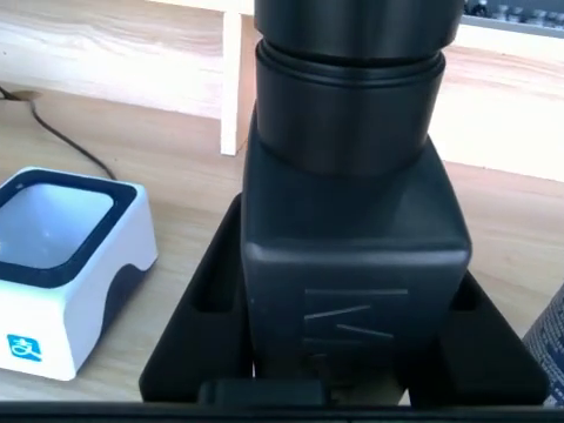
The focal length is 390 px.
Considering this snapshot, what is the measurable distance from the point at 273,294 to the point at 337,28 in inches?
1.64

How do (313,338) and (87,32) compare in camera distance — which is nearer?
(313,338)

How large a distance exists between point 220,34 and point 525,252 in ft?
1.382

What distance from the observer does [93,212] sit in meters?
0.242

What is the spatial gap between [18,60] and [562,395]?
0.716m

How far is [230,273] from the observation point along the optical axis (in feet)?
0.284

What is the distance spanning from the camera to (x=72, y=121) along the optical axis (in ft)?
1.644

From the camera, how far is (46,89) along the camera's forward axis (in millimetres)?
574

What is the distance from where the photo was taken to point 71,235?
0.227 meters

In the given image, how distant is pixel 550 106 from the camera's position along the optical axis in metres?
0.438

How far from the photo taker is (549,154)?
474mm

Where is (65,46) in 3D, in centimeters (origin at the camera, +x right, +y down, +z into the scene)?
(-29.9, -22.9, 53.4)

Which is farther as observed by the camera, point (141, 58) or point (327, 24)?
point (141, 58)

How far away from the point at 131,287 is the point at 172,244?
0.067m

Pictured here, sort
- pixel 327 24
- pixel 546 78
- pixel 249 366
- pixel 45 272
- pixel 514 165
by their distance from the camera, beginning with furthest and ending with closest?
pixel 514 165 > pixel 546 78 > pixel 45 272 > pixel 249 366 > pixel 327 24

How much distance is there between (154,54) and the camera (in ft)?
1.677

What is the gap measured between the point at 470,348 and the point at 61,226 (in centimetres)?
23.3

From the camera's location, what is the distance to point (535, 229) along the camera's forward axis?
1.304ft

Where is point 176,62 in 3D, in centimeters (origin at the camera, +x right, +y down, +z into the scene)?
(-13.9, -19.8, 51.2)

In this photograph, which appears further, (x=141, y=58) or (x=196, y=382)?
(x=141, y=58)

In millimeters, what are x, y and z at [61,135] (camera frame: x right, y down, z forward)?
(-261, -90, 459)

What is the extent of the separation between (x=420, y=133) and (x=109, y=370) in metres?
0.222

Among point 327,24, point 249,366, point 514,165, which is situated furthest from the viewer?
point 514,165
